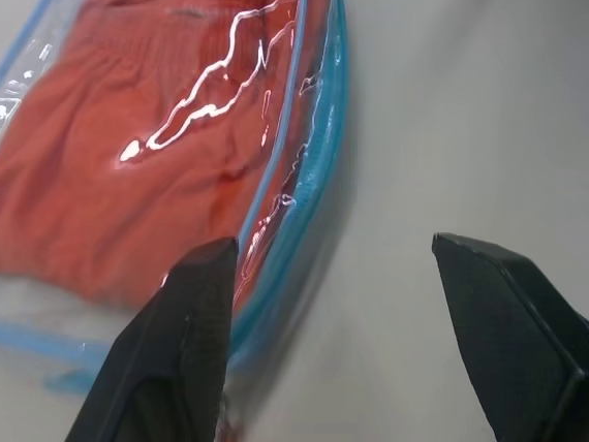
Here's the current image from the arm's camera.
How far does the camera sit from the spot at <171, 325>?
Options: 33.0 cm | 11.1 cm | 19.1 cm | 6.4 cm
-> 6.4 cm
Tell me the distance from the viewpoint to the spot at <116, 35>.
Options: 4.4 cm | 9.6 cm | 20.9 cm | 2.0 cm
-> 20.9 cm
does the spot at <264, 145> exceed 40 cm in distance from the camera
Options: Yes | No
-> No
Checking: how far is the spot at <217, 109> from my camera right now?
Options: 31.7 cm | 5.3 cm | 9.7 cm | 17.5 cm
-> 17.5 cm
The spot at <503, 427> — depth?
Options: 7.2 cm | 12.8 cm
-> 7.2 cm
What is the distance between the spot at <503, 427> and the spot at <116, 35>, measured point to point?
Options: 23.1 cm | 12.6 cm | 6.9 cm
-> 23.1 cm
